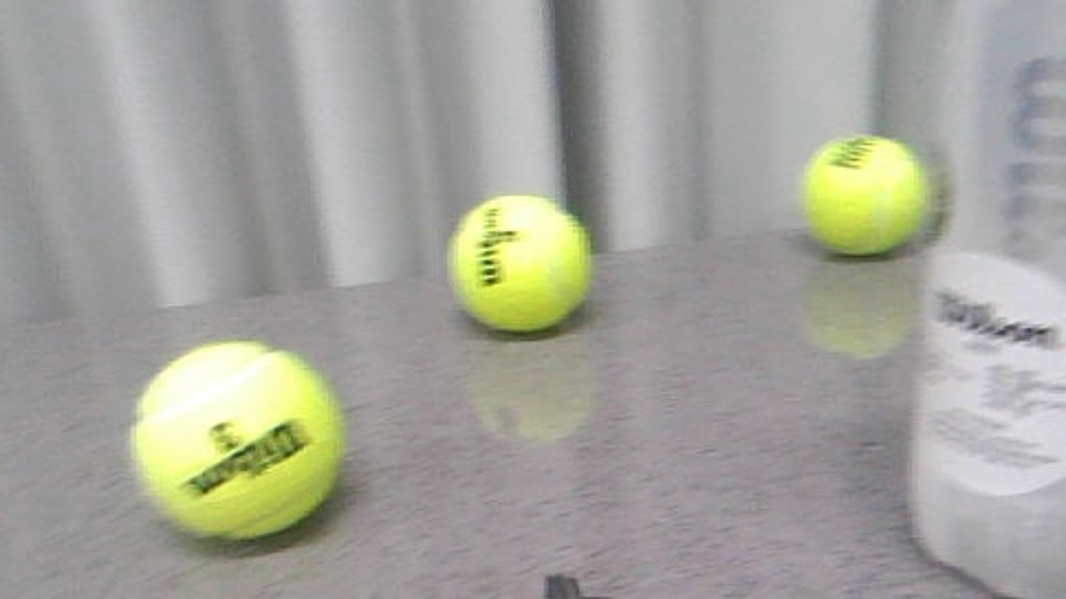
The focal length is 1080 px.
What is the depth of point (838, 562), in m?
0.343
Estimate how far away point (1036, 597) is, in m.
0.315
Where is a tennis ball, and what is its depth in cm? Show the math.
Position in the image: (241, 426)
Edges: (131, 440), (344, 440)
Apparent size = 344 - 131 = 213 px
Real size ~ 7.0 cm
Distance = focal length * real size / apparent size = 1080 * 7.0 / 213 = 35.5 cm
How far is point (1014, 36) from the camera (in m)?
0.254
